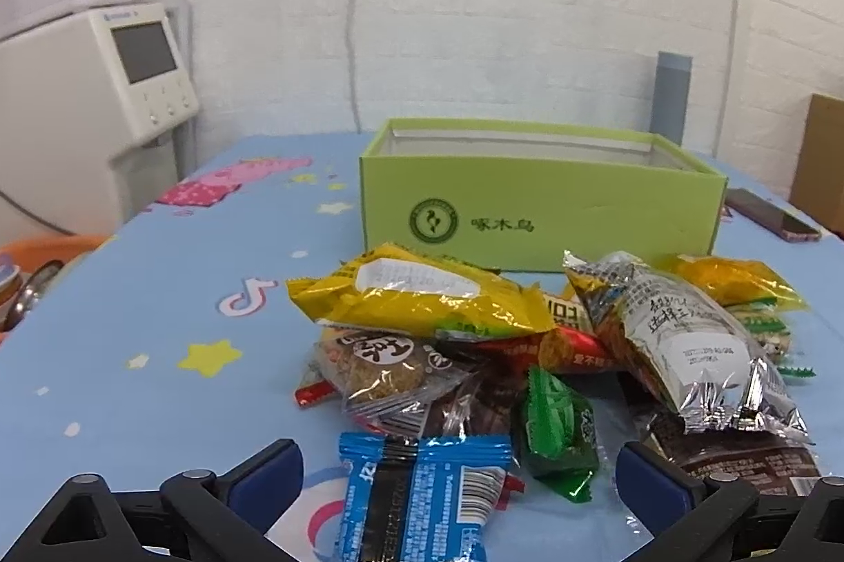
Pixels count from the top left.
Before I go further, how long is the yellow packet at (x=393, y=289) in mm?
Answer: 110
how far away is the yellow packet at (x=393, y=289) from the camera in this shot
Use mm.
Answer: 225
Figure out whether the phone or the cardboard box at (x=486, y=192) is nearer the camera.
Answer: cardboard box
